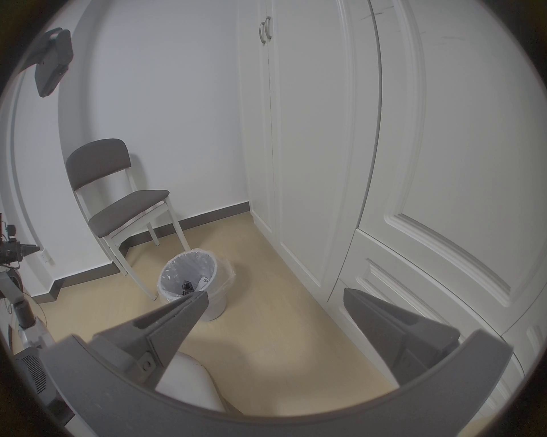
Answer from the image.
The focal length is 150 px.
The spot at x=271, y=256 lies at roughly 85.3 centimeters from the camera.
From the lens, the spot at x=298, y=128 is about 37.6 centimeters away.
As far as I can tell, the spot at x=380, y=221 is 24.9 centimeters from the camera.
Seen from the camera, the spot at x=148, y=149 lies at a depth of 72.3 centimeters.
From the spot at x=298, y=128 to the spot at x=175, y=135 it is 86.4 centimeters.
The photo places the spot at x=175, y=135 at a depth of 77.3 centimeters.
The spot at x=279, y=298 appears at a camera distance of 62.0 centimeters.
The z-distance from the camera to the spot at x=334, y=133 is 28.2 centimeters.
